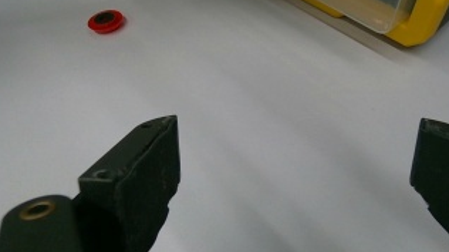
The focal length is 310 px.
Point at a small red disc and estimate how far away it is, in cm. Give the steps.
Location: (107, 20)
Edges: (90, 26), (122, 16)
Span in pixels = sqrt((122 - 90)**2 + (26 - 16)**2) = 34 px
Real span ~ 2.9 cm
Distance = focal length * real span / span in pixels = 310 * 2.9 / 34 = 26.4 cm
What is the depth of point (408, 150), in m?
0.190
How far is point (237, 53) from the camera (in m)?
0.248
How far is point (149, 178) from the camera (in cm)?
7.6
